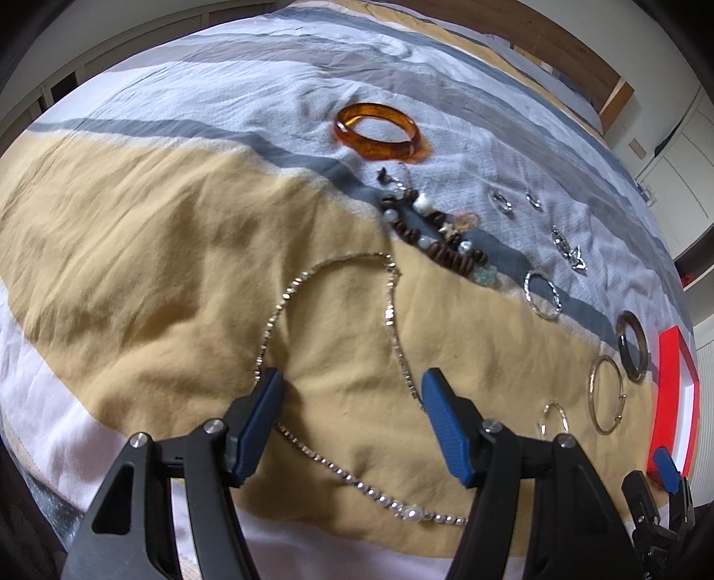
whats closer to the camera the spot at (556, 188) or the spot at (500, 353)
The spot at (500, 353).
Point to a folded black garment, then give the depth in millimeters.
Not in frame.
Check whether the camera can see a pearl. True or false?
True.
